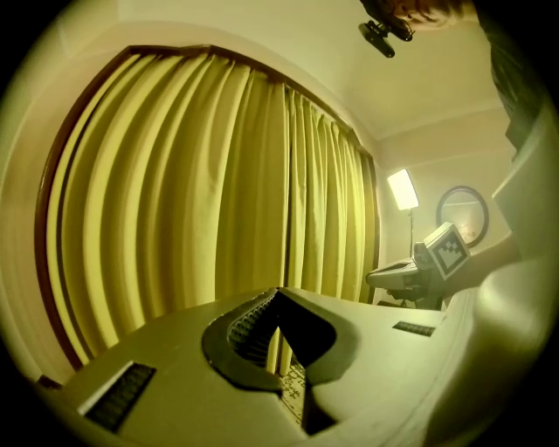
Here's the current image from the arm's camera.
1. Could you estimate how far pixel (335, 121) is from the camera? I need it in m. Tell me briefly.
About 1.168m from the camera.
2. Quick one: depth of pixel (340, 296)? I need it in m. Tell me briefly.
1.019m, roughly.
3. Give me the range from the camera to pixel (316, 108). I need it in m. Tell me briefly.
That's 1.067m.
